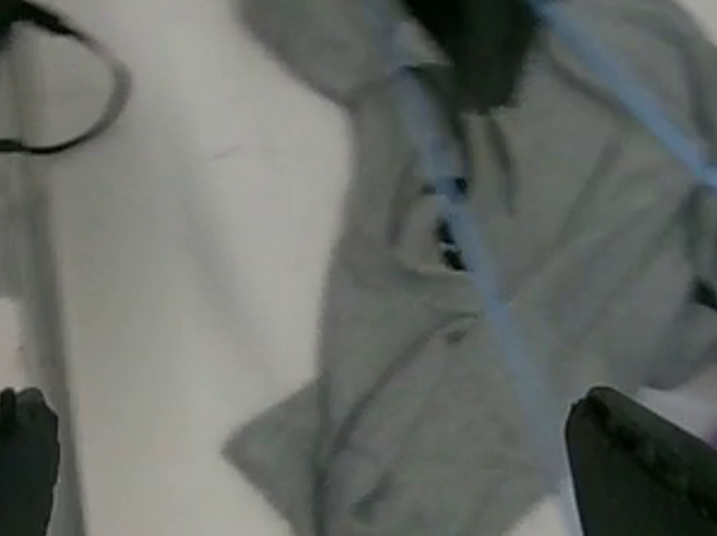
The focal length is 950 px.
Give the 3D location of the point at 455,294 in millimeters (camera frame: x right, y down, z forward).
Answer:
(59, 17, 596)

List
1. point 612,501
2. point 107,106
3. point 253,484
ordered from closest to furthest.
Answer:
point 612,501
point 253,484
point 107,106

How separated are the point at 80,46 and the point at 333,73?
0.180 metres

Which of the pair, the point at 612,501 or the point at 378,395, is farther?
the point at 378,395

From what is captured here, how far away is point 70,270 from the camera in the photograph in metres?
0.561

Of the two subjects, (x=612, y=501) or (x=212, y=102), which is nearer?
(x=612, y=501)

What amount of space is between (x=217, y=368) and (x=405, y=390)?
111 mm

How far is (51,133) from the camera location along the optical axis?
604 mm

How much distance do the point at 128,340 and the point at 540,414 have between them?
0.823 feet

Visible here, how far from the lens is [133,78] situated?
2.116ft

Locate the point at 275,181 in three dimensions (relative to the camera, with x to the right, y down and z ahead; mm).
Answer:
(-58, -58, 635)

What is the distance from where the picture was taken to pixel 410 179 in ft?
2.140

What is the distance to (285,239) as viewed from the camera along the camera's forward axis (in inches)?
24.17

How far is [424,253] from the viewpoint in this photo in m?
0.614

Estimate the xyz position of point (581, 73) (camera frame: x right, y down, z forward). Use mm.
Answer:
(172, -153, 745)

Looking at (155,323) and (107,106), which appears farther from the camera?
(107,106)

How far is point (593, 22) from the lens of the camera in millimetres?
789

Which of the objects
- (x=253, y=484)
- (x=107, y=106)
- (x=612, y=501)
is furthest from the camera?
(x=107, y=106)

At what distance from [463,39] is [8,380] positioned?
34.3cm

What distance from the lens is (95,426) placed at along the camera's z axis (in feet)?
1.703

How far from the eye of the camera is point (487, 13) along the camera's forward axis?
0.270m

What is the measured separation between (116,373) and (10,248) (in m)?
0.103

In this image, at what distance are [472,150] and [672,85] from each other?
0.191 m
